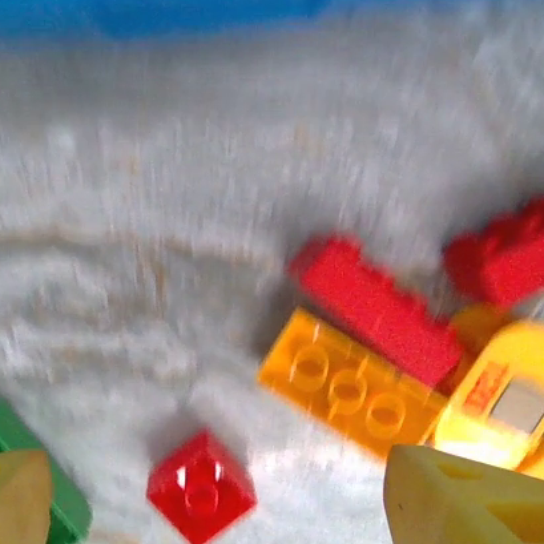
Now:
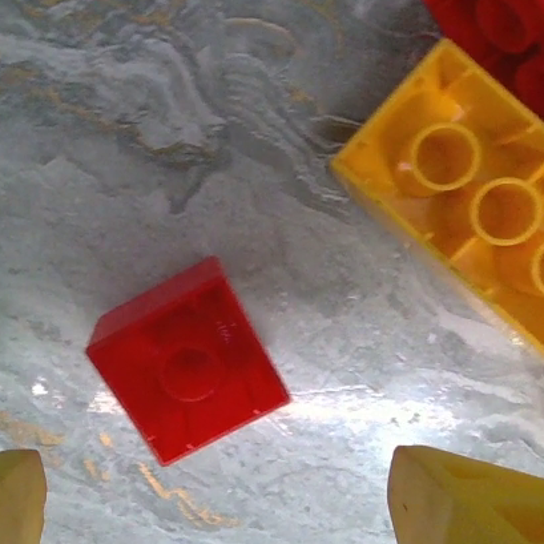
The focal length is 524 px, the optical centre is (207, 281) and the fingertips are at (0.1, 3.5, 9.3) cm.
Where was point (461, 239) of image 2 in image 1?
[329, 407]
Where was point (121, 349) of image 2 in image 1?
[164, 485]
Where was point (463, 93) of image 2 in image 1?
[313, 331]
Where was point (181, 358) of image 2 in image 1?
[196, 486]
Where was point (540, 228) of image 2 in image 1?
[366, 396]
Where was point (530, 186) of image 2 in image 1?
[354, 378]
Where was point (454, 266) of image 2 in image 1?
[329, 423]
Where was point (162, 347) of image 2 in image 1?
[186, 480]
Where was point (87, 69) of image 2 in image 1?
[121, 344]
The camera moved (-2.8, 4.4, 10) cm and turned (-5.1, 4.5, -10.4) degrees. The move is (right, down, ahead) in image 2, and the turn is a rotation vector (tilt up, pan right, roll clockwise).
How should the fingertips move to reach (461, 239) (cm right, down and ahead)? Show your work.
In image 1: (329, 407)
Lens distortion: small
Without the rotation = (329, 407) rotated by (5.1, -4.5, 10.4) degrees = (265, 373)
Shift in x = 265 - 461 = -196 px
Pixels from centre = 265 - 207 = 58 px
Depth = (focal length × move right - pixels from centre × move ahead) / shift = (524 × (-2.8) - 58 × 10) / (-196) = (-1467.2 - 580) / (-196) = -2047.2 / (-196) = 10.4 cm
Right of the camera = (x - centre x) × depth / focal length = (461 - 207) × 10.4 / 524 = 5.0 cm
Down from the camera = (y - centre y) × depth / focal length = (239 - 281) × 10.4 / 524 = -0.8 cm
From the fingertips = (right, down, depth) - fingertips = (5.0, -0.8, 10.4) - (0.1, 3.5, 9.3) = (4.9, -4.3, 1.1) cm
Between the fingers? no
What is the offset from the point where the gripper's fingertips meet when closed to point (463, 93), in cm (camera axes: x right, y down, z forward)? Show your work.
In image 1: (313, 331)
Lens distortion: small
Without the rotation = (313, 331) rotated by (5.1, -4.5, 10.4) degrees = (264, 298)
Shift in y = 298 - 93 = 205 px
Pixels from centre = 298 - 281 = 17 px
Depth = (focal length × move down - pixels from centre × move ahead) / shift = (524 × 4.4 - 17 × 10) / 205 = (2305.6 - 170) / 205 = 2135.6 / 205 = 10.4 cm
Right of the camera = (x - centre x) × depth / focal length = (463 - 207) × 10.4 / 524 = 5.1 cm
Down from the camera = (y - centre y) × depth / focal length = (93 - 281) × 10.4 / 524 = -3.7 cm
From the fingertips = (right, down, depth) - fingertips = (5.1, -3.7, 10.4) - (0.1, 3.5, 9.3) = (5.0, -7.2, 1.1) cm
Between the fingers? no
